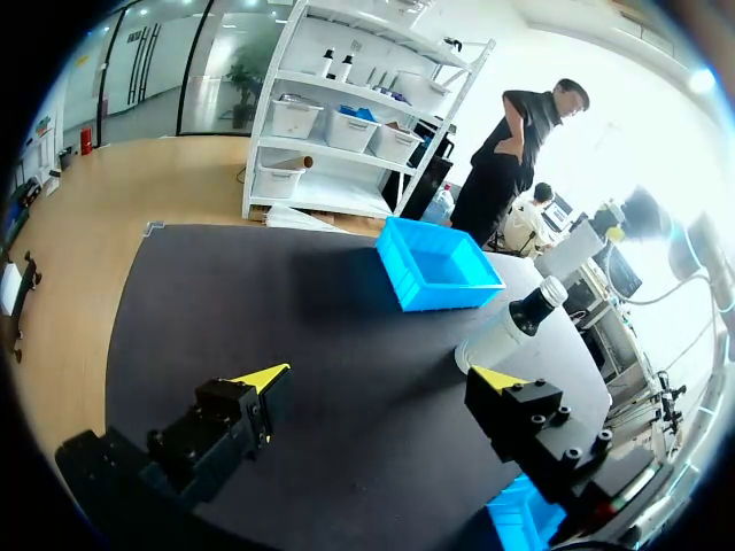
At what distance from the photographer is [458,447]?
0.260 meters

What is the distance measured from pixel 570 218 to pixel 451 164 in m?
1.657

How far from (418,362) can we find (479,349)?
9.3cm

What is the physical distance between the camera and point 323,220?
1.647 metres

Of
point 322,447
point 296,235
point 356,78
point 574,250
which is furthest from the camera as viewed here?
point 574,250

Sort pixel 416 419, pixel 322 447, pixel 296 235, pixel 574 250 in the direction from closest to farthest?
pixel 322 447 → pixel 416 419 → pixel 296 235 → pixel 574 250

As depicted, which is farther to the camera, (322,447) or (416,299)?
(416,299)

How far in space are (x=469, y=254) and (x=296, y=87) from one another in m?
1.646

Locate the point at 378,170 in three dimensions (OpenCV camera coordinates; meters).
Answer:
(0.001, -0.937, 1.920)

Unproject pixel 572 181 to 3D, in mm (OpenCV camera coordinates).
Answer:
(2390, -1210, 2075)

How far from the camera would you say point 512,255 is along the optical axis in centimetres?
197.8

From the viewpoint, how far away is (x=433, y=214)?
2.058 meters

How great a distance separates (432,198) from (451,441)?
6.244ft

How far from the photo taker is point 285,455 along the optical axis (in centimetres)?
18.6

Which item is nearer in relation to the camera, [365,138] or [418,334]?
[418,334]

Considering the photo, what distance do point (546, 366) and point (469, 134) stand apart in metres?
2.323

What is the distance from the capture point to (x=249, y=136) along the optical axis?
2.293 m

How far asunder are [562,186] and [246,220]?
335.4 centimetres

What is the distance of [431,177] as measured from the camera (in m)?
1.734

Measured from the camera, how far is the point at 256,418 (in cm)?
6.6

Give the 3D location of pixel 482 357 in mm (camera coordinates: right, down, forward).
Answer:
(157, 116, 326)

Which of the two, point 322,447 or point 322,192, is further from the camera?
point 322,192

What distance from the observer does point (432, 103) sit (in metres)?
1.210
